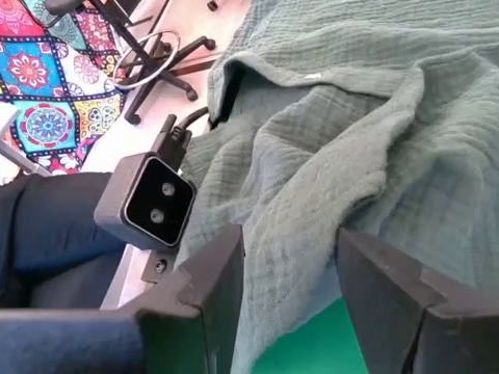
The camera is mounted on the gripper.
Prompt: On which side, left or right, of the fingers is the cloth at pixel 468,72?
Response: Right

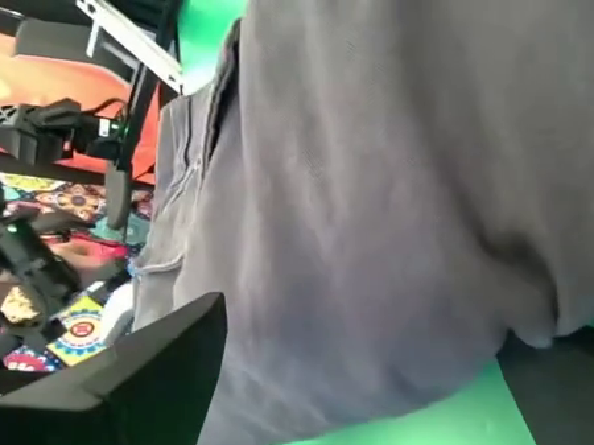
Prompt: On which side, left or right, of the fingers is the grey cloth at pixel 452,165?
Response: Right

